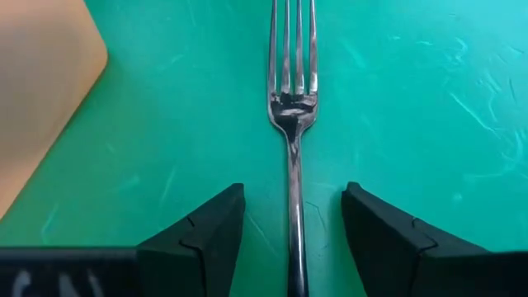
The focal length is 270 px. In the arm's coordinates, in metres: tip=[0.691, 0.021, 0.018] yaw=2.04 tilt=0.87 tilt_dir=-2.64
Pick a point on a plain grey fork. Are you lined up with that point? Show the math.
Plain grey fork: at (292, 107)
Going straight down, the gripper lands at: (291, 194)
Gap right in the image ≈ 0.001 m
Gap up in the image ≈ 0.040 m
Image right, in the arm's axes = (cos(yaw), sin(yaw)) = (cos(2.04), sin(2.04)) = (-0.452, 0.892)
Image up, in the arm's axes = (-sin(yaw), cos(yaw)) = (-0.892, -0.452)
Move = gap right × image right + gap up × image up = 0.001 × (-0.452, 0.892) + 0.040 × (-0.892, -0.452) = (-0.036, -0.017) m
Target = tip + move = (0.691, 0.021) + (-0.036, -0.017) = (0.655, 0.004) m
Length of the move = √((-0.036)² + (-0.017)²) = 0.040 m
Lined up (within 0.02 m)? 0.040 ≥ 0.02, so no
